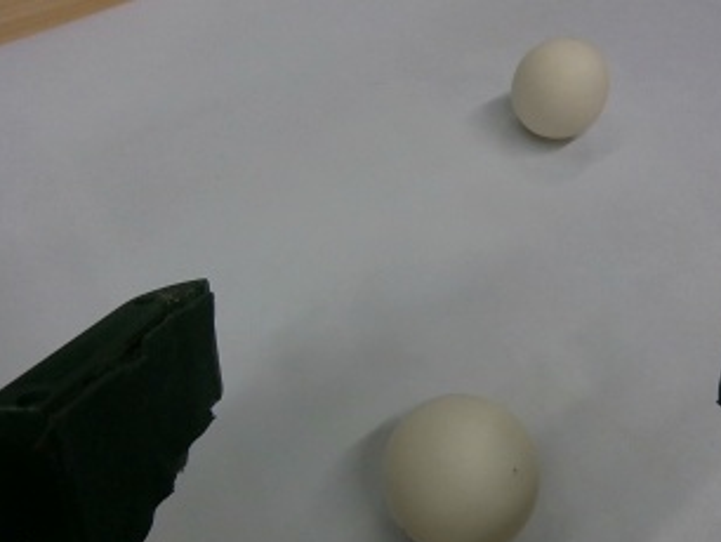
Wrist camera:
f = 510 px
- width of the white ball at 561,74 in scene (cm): 4
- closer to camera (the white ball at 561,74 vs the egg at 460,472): egg
